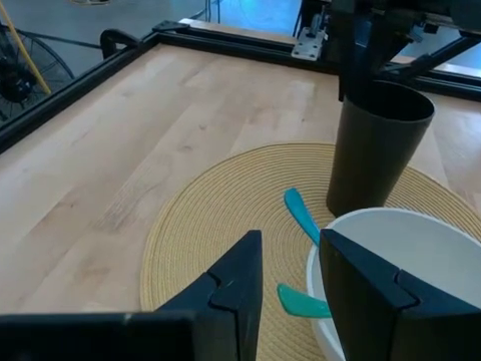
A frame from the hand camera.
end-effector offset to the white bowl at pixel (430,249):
Right: 13.0 cm, down: 8.4 cm and forward: 13.3 cm
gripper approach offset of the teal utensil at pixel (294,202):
11.8 cm
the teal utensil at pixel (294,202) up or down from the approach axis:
Down
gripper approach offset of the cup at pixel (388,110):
21.9 cm
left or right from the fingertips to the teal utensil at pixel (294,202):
Right
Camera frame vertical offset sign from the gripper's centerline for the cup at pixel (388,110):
Up
